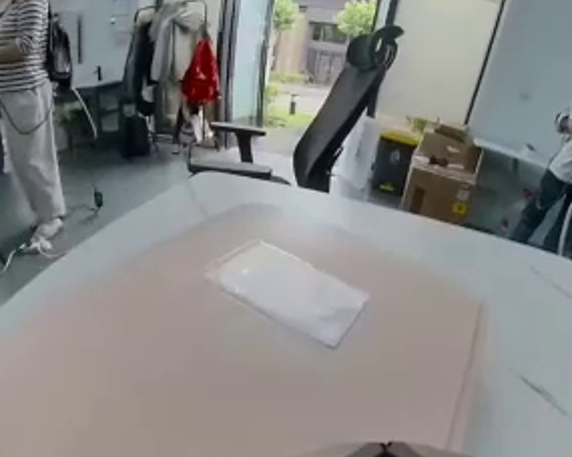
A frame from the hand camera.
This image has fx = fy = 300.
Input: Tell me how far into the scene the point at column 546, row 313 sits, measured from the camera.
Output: 23.9 cm
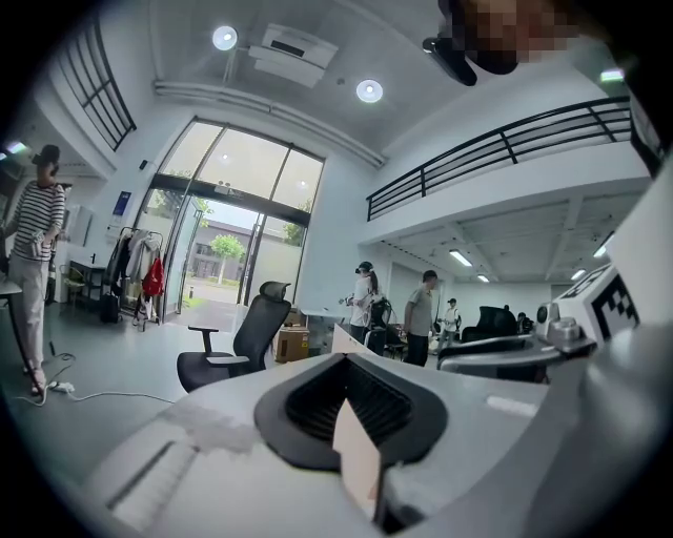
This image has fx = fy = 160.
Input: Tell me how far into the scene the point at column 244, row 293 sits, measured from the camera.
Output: 265.5 cm
